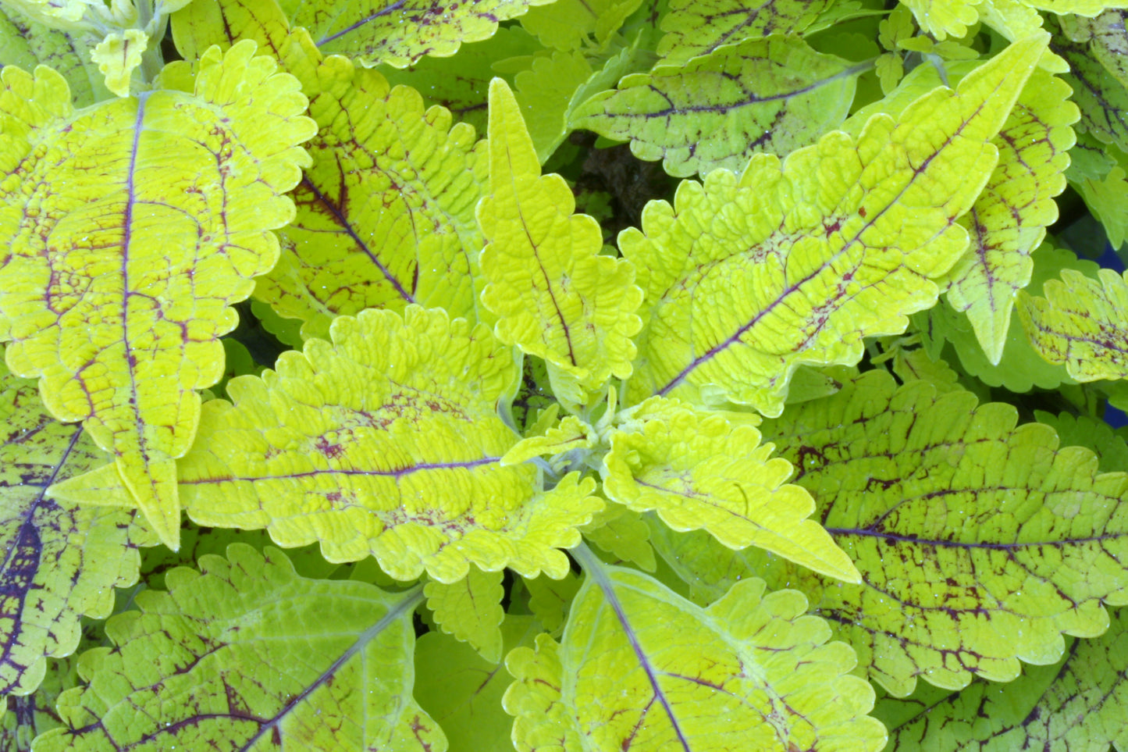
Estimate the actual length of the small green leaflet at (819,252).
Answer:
85 mm
